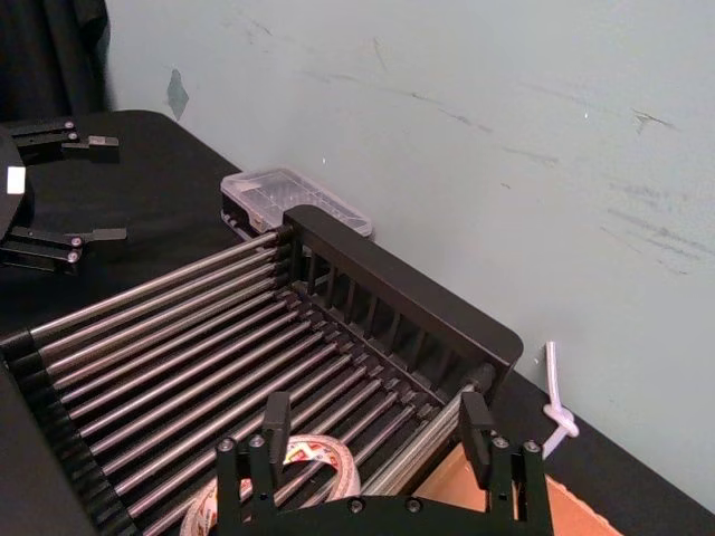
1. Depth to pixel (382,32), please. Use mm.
375mm
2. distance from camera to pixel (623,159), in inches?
10.9in
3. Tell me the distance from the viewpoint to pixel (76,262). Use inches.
10.0in
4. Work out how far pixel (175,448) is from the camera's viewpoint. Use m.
0.272m
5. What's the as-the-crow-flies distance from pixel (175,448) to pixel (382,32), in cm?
35.8cm
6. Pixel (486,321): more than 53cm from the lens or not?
no
